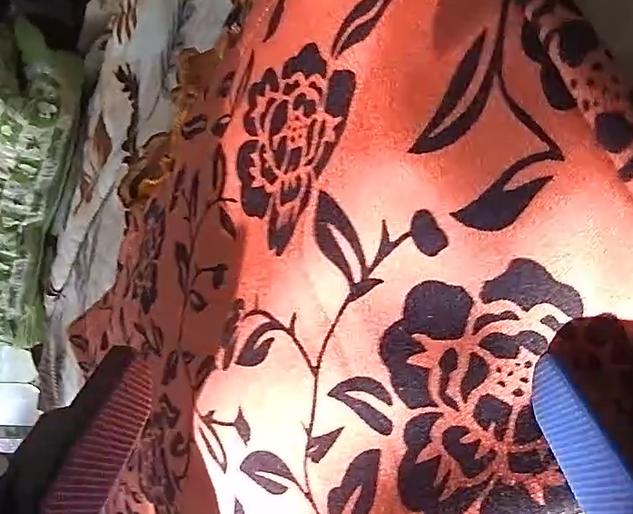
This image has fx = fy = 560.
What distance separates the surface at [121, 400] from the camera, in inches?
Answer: Depth: 4.0 inches.
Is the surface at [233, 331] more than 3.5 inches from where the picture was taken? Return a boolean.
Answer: True
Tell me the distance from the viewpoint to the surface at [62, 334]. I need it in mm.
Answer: Roughly 794 millimeters.
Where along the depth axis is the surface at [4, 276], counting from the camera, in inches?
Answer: I'd estimate 29.2 inches.
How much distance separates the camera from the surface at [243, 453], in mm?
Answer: It's 199 millimeters away.
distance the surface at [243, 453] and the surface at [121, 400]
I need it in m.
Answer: I'd say 0.109 meters.
